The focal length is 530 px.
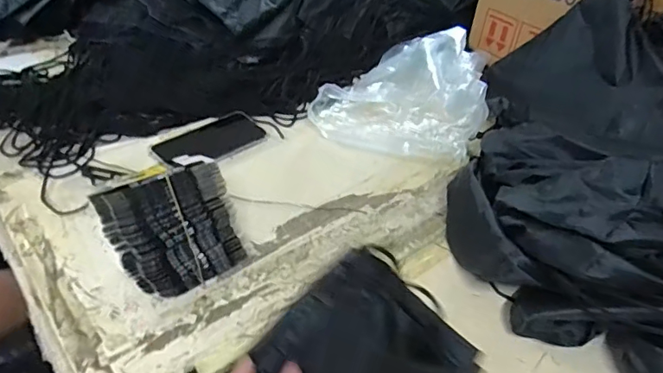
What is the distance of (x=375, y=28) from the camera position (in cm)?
94.5

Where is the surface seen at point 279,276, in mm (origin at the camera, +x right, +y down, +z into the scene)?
(-57, 99, 576)

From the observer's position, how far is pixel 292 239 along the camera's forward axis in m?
0.619

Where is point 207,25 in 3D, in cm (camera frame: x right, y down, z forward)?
(-19.5, -25.4, 83.0)

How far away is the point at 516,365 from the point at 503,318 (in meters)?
0.060

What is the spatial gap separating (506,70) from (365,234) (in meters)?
0.434

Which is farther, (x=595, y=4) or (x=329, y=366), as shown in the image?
(x=595, y=4)

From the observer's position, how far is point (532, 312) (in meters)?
0.518

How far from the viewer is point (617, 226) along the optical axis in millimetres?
455

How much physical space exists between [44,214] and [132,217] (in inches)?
6.96

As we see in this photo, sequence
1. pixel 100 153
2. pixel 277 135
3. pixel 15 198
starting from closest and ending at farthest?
pixel 15 198 < pixel 100 153 < pixel 277 135

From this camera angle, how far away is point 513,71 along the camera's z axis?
87.1 cm

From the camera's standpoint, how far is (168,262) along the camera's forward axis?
0.529 meters

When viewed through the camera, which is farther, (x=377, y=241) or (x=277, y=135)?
(x=277, y=135)

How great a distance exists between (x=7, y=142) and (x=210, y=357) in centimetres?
44.4

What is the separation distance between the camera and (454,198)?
64.4 centimetres

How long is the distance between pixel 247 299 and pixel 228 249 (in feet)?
0.186

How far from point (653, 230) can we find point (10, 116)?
788mm

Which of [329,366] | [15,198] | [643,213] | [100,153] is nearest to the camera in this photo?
[329,366]

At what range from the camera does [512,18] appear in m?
0.915

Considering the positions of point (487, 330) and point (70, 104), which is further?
point (70, 104)

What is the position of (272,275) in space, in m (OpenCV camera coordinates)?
(-0.064, 0.097, 0.578)

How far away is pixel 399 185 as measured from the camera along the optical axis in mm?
709
